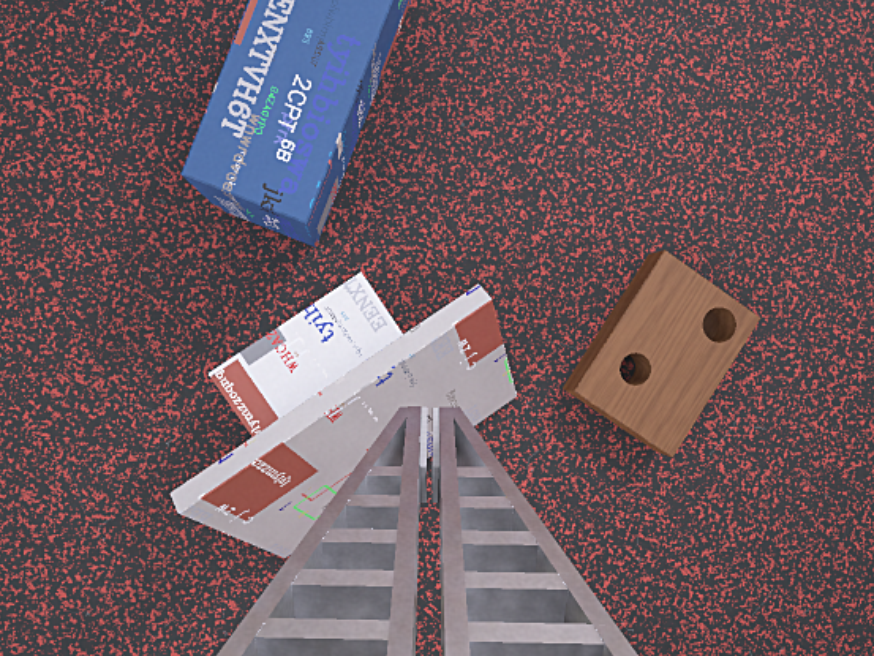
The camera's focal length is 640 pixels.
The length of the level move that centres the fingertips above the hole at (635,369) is 13.1 cm.
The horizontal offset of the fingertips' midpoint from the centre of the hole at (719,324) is 17.9 cm.
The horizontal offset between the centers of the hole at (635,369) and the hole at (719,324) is 5.1 cm.
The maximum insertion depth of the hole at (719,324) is 1.6 cm.
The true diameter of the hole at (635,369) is 1.7 cm.
